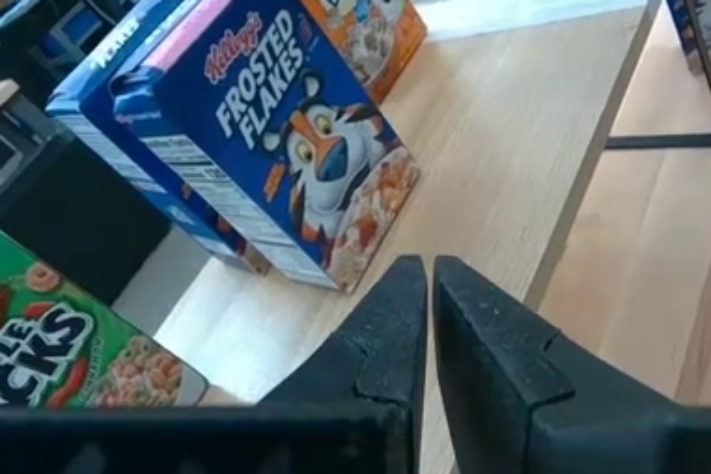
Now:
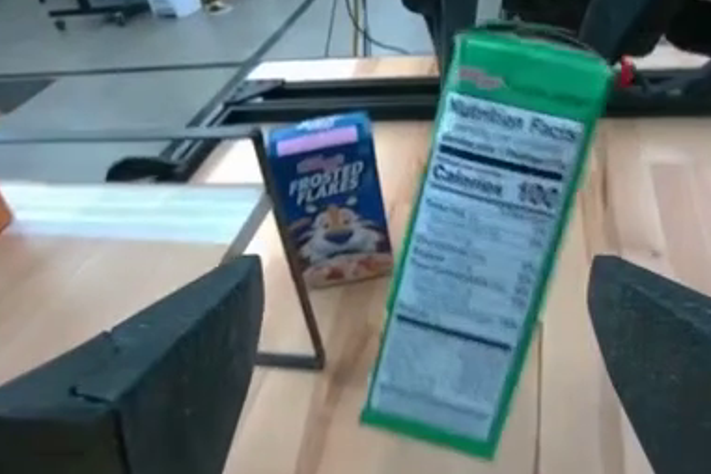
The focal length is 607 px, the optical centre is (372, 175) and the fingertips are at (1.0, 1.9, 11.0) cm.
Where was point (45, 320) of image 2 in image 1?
[476, 111]
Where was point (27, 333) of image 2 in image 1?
[466, 120]
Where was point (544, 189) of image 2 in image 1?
out of view
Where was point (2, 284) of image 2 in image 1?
[436, 83]
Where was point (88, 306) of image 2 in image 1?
[511, 93]
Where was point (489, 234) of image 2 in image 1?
out of view
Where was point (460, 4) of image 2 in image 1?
out of view
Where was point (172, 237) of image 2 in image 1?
[582, 14]
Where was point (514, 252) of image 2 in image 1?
out of view
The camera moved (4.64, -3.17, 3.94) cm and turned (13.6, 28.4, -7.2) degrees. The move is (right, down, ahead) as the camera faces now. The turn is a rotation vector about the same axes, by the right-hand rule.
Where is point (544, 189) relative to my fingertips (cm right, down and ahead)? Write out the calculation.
Match in image 1: out of view, so can't triangulate
Depth ≈ 15.4 cm
Right of the camera = (x - centre x) × depth / focal length = (544 - 372) × 15.4 / 607 = 4.4 cm
Down from the camera = (y - centre y) × depth / focal length = (189 - 175) × 15.4 / 607 = 0.4 cm
From the fingertips = (right, down, depth) - fingertips = (4.4, 0.4, 15.4) - (1.0, 1.9, 11.0) = (3.4, -1.5, 4.4) cm
Between the fingers? no
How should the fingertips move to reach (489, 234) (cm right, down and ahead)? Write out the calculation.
Match in image 1: out of view, so can't triangulate
Depth ≈ 16.0 cm
Right of the camera = (x - centre x) × depth / focal length = (489 - 372) × 16.0 / 607 = 3.1 cm
Down from the camera = (y - centre y) × depth / focal length = (234 - 175) × 16.0 / 607 = 1.6 cm
From the fingertips = (right, down, depth) - fingertips = (3.1, 1.6, 16.0) - (1.0, 1.9, 11.0) = (2.1, -0.3, 5.0) cm
Between the fingers? no
